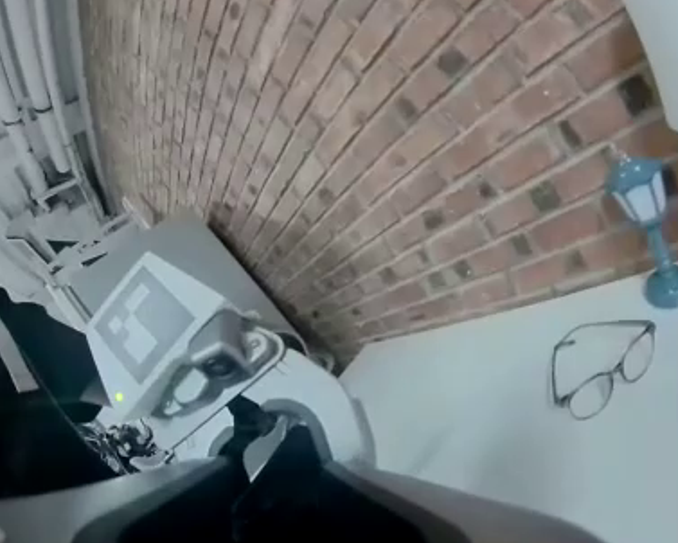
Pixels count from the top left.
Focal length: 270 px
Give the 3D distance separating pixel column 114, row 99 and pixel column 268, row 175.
956 millimetres
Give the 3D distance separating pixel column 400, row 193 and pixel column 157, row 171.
1066 millimetres
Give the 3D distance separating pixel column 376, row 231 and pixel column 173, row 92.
746 millimetres
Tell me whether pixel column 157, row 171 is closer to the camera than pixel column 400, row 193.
Nope
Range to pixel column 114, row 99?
885 millimetres
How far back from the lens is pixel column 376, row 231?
615 millimetres
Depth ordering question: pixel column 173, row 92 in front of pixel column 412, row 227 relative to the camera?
Nope
